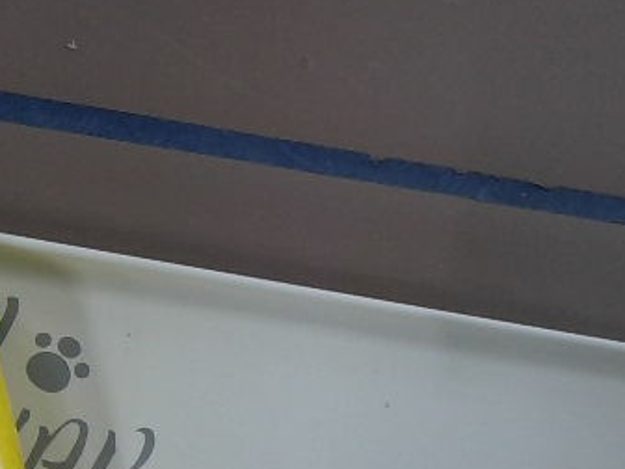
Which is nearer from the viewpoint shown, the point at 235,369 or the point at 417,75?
the point at 235,369

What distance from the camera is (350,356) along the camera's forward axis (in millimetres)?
299

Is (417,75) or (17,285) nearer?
(17,285)

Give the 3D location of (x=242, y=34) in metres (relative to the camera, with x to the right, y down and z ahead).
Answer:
(-0.024, -0.069, 0.299)

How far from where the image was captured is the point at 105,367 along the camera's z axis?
0.28m

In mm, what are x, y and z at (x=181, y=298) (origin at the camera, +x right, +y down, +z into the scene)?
(-44, 21, 288)

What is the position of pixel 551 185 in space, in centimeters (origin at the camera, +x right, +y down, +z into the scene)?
(8.7, -1.8, 32.0)

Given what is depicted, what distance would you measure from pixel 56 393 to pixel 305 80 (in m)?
0.14

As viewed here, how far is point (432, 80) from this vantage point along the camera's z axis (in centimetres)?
31.3

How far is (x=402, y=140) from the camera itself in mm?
309

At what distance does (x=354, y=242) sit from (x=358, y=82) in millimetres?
57

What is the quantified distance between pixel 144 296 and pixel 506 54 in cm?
15.7

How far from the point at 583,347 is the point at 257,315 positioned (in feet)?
0.39

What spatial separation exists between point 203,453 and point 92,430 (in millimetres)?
37

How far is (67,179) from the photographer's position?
0.933ft

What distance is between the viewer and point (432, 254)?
309 mm

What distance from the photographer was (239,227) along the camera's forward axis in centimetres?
29.5

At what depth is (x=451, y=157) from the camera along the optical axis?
0.31m

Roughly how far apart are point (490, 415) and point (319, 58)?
140mm

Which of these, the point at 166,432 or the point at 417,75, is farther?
the point at 417,75

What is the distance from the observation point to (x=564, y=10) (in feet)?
1.06
